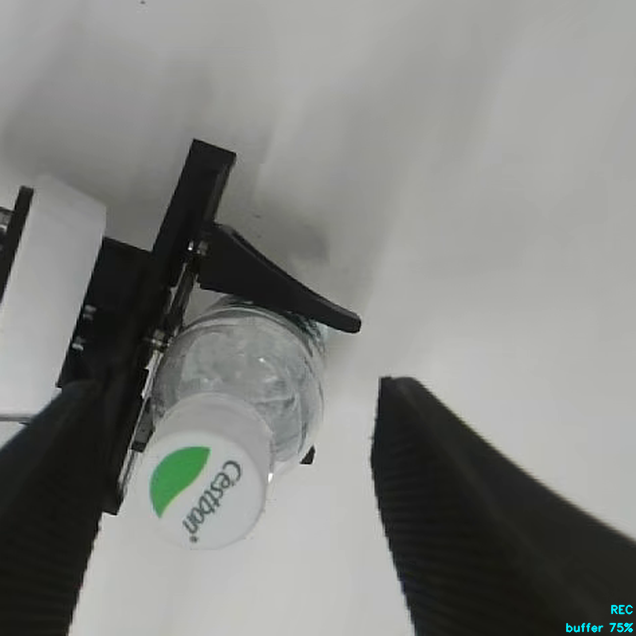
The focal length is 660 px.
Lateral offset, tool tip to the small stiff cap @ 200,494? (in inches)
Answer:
left by 0.3
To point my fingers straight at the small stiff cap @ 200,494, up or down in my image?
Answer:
down
